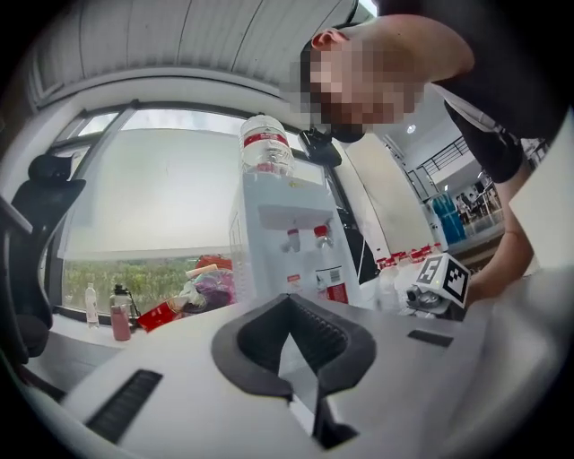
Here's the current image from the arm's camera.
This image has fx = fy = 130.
From the camera, how far is the dispenser? Answer: That's 0.315 metres.
Compute the depth of the surface at [341, 176] in camera coordinates. Answer: The camera is 1.551 metres from the surface at [341, 176].
camera to the surface at [409, 244] distance pls Answer: Roughly 0.918 metres from the viewpoint.
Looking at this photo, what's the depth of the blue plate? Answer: I can't find the blue plate in this picture.
